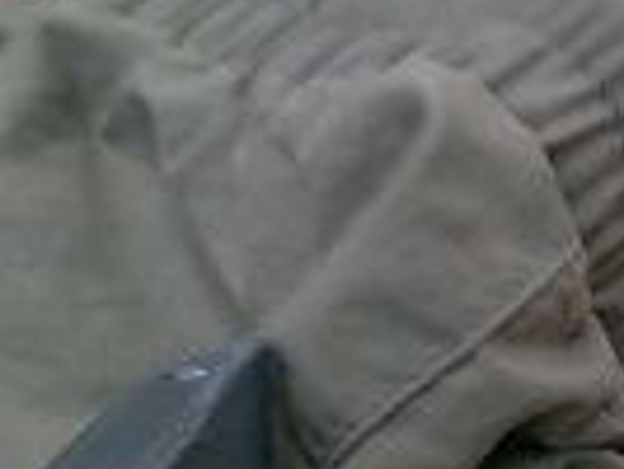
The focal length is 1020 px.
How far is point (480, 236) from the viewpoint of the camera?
0.10 m

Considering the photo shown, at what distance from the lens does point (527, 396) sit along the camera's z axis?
0.303ft

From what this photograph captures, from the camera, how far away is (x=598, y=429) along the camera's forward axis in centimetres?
9.7

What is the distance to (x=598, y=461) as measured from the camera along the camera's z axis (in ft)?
0.32

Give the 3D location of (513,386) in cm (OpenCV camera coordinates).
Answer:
(1.9, 1.4, 9.2)

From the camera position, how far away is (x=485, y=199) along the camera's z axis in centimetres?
9.5

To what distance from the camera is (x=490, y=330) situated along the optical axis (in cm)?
9.3

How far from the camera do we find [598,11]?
12.0cm

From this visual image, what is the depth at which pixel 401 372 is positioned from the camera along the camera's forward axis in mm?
93

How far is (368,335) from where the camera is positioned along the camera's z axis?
9.5 centimetres
